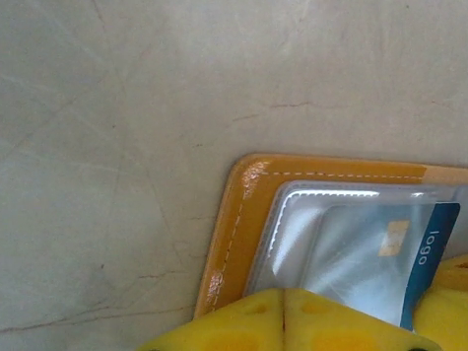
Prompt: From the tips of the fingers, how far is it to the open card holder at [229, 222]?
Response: 30 mm

